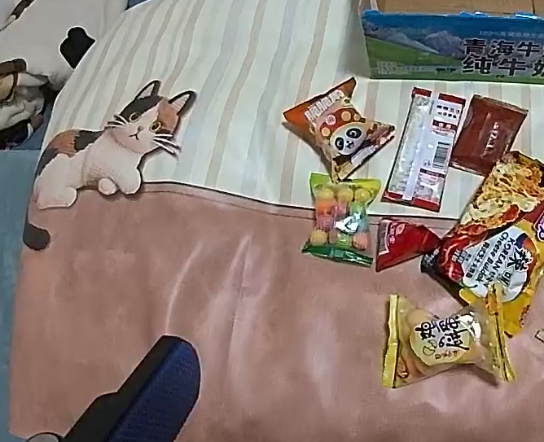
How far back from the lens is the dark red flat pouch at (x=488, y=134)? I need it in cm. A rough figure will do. 50 centimeters
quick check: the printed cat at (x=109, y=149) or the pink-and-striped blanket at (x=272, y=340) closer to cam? the pink-and-striped blanket
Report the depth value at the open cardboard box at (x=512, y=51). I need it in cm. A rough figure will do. 46 centimeters
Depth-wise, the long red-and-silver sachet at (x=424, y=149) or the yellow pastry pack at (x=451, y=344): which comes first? the yellow pastry pack
